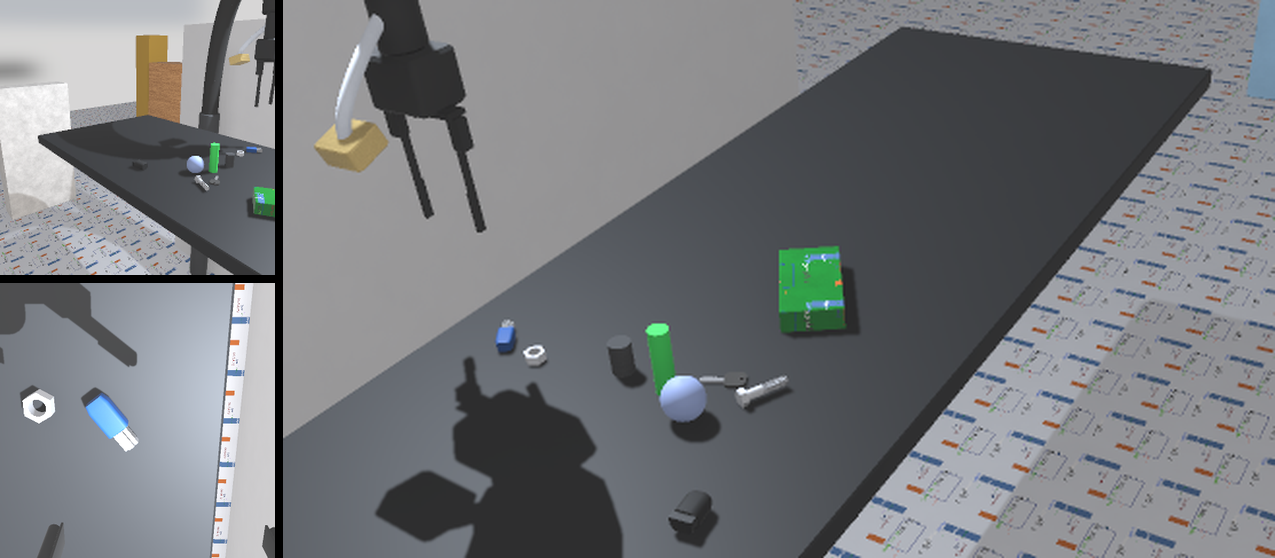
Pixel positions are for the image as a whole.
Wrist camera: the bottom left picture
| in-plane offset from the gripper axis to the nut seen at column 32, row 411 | left 8 centimeters, up 0 centimeters |
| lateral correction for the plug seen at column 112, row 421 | left |
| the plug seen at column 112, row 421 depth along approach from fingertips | 12 centimeters |
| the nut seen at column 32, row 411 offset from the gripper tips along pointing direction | 13 centimeters |
